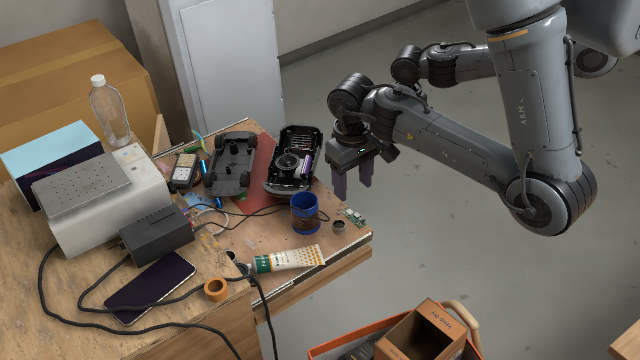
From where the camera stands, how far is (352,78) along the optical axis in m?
0.933

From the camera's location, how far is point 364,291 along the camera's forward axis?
1.838 meters

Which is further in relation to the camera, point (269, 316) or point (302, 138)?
point (302, 138)

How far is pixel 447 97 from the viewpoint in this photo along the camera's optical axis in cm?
263.8

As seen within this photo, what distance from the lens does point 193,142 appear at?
1367 millimetres

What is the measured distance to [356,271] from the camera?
1.900m

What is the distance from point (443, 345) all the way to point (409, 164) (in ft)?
4.429

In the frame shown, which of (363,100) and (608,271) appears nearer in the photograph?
(363,100)

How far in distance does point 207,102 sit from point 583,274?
1450mm

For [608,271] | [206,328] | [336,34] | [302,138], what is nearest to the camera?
[206,328]

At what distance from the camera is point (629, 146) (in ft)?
7.605

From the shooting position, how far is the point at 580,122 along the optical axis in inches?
96.53

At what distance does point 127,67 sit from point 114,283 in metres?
1.007

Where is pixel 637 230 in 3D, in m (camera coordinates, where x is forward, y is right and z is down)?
(1.980, 1.142, 0.182)

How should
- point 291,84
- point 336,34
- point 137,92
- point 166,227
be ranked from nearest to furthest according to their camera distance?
point 166,227 < point 137,92 < point 291,84 < point 336,34

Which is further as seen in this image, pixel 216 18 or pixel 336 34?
pixel 336 34

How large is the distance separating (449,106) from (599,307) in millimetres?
1155

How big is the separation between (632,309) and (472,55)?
3.692 ft

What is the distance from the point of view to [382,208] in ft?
6.942

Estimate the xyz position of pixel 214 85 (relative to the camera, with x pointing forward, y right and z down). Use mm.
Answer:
(2022, -387, -347)

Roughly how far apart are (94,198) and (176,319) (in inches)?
10.56

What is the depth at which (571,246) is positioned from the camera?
1.939 meters

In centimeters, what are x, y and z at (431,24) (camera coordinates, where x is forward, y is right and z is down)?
(317.9, 64.4, -89.8)
